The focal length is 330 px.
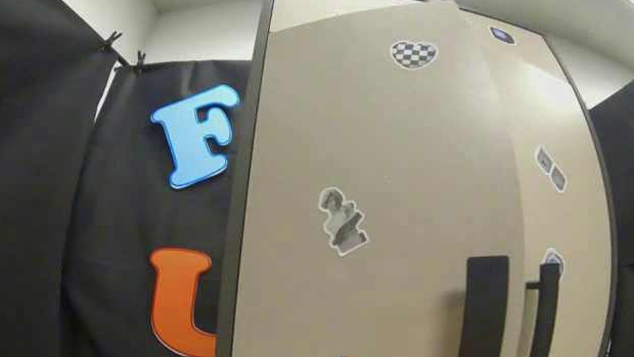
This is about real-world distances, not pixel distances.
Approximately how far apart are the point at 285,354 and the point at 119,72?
3.667 feet

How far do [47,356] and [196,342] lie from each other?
1.345 ft

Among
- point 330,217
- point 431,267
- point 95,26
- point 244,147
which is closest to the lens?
point 431,267

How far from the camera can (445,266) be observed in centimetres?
24.1

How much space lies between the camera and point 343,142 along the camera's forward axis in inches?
12.06

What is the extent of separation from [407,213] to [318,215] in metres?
0.078

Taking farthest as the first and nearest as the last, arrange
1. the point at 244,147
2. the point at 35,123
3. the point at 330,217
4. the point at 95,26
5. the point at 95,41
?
the point at 95,26
the point at 95,41
the point at 35,123
the point at 244,147
the point at 330,217

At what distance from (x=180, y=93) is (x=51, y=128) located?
0.426m

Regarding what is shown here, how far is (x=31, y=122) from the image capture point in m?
0.558

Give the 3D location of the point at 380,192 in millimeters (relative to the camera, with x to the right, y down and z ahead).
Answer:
(56, 13, 280)

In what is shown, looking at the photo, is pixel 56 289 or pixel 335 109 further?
pixel 56 289

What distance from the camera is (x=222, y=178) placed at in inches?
33.77

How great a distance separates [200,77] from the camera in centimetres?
99.1

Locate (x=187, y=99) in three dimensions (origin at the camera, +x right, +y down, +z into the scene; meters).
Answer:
(-0.391, -0.290, 0.937)

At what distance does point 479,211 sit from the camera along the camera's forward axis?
0.809ft

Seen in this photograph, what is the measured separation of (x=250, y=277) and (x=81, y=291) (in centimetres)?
64.3

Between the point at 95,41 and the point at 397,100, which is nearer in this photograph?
the point at 397,100

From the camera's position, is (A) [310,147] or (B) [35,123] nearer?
(A) [310,147]

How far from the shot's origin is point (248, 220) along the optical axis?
0.300m

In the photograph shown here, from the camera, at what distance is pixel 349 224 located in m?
0.277

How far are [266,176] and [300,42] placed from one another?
0.200m

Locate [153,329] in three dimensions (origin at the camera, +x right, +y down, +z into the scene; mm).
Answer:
(-385, 404, 629)

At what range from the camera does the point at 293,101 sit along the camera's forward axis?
33.9 centimetres
